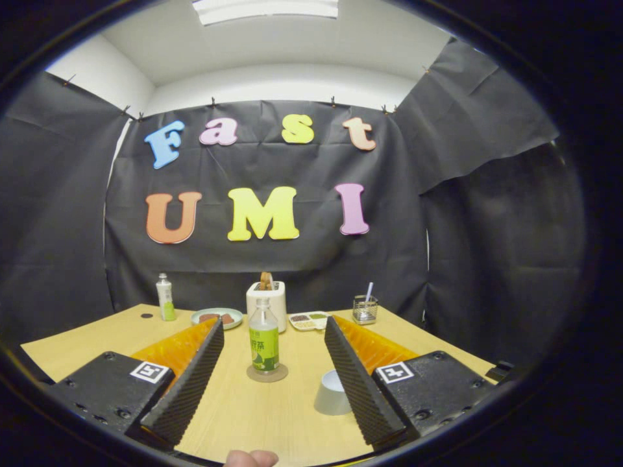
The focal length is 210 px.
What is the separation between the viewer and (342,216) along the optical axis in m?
1.025

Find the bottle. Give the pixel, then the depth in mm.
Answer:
(264, 338), 354 mm

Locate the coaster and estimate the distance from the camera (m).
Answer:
(268, 377), 0.336 m

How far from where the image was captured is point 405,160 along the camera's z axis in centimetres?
112.9

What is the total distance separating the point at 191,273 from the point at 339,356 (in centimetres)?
94.2

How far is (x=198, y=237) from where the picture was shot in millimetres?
884

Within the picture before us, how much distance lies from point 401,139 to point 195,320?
5.133 feet

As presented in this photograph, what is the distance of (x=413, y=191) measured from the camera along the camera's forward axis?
1.103 metres

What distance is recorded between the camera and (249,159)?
98.0 cm

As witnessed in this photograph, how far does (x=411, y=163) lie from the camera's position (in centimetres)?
111.9

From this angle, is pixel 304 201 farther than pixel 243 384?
Yes

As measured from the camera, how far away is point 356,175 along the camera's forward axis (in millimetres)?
1068

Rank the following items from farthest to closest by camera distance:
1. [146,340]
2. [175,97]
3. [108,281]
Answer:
[175,97], [108,281], [146,340]

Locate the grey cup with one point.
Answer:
(331, 393)

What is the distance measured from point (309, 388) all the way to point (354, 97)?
176.1cm

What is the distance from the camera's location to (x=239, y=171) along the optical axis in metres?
0.968

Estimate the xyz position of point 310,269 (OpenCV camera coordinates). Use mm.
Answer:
(-2, 191, 960)

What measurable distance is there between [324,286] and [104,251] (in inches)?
44.61

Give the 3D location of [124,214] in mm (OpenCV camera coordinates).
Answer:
(-930, -121, 732)

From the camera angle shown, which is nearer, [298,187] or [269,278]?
[269,278]
